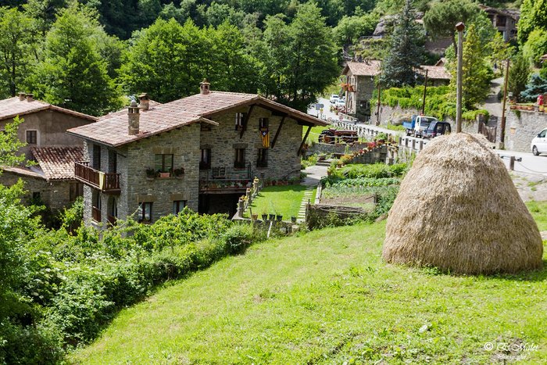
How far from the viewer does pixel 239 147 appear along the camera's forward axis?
121 ft

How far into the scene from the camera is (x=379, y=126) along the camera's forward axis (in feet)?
233

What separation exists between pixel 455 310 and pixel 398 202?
4132mm

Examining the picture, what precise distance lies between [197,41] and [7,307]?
45.1 meters

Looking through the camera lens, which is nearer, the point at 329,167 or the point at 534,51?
the point at 329,167

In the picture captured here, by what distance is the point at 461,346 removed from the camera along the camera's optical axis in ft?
40.9

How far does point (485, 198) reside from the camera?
1638 cm

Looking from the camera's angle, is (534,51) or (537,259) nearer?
(537,259)

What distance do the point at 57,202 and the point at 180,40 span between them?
955 inches

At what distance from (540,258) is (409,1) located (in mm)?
62414

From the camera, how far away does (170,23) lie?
59.4m

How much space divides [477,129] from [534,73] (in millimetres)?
10704

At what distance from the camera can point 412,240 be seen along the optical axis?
55.4ft

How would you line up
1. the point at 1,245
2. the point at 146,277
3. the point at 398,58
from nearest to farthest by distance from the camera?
the point at 1,245, the point at 146,277, the point at 398,58

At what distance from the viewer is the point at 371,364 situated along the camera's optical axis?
40.8 ft

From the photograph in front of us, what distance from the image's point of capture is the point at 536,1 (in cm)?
6562

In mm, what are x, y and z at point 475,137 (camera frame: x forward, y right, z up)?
(17359, 5355, 1202)

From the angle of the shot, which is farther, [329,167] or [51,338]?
[329,167]

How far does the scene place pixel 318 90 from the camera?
65.1m

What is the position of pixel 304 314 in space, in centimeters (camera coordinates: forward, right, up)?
(1489, 70, -300)

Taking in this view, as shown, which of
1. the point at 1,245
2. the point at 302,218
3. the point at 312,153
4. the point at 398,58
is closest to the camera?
the point at 1,245

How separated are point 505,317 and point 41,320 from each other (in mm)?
11376

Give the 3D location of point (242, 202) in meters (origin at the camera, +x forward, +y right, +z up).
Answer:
(28.09, -1.32, -0.84)
